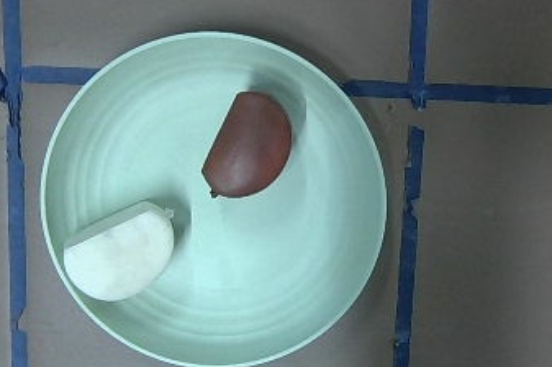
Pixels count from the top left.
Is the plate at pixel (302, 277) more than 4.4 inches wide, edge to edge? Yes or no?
yes
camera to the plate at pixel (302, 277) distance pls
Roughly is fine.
Approximately 47 centimeters.
